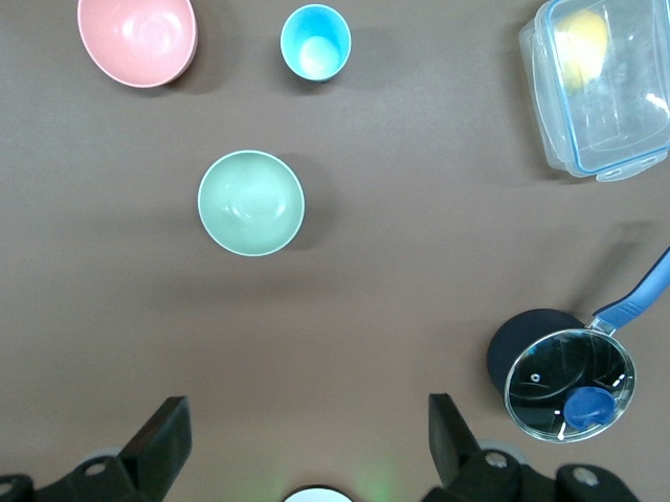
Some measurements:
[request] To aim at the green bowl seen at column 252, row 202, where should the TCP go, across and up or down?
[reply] left 100 mm; up 83 mm
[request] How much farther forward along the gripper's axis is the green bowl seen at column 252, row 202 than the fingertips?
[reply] 396 mm
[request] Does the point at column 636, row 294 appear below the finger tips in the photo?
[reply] no
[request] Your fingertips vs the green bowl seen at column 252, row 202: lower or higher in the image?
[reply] lower
